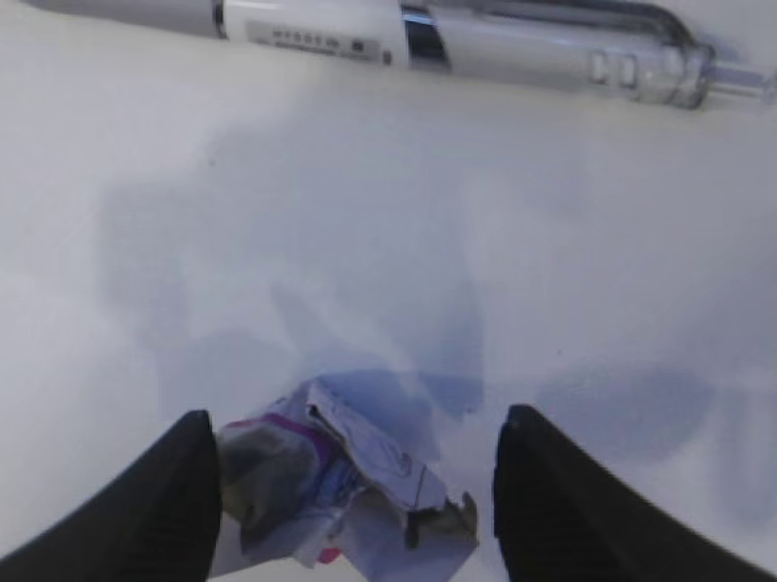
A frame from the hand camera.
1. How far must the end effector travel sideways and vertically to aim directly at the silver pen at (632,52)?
4.7 cm to the right, then 6.5 cm up.
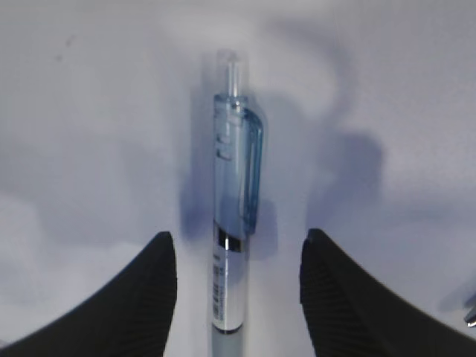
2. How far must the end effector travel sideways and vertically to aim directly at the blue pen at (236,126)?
0.1 cm to the right, then 3.6 cm up.
